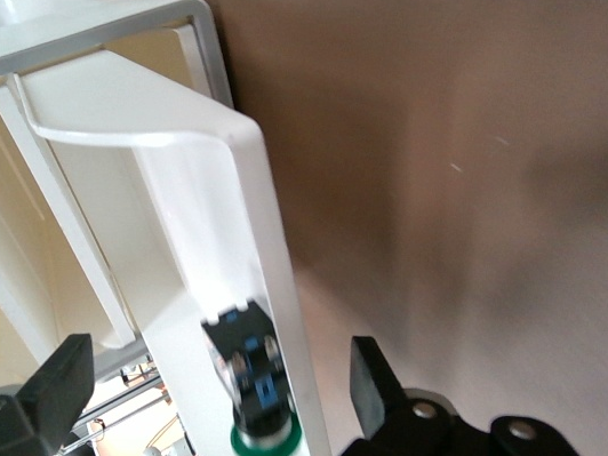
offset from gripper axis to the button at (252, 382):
right: 1.1 centimeters, down: 2.6 centimeters
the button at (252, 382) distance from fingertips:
4.3 centimeters
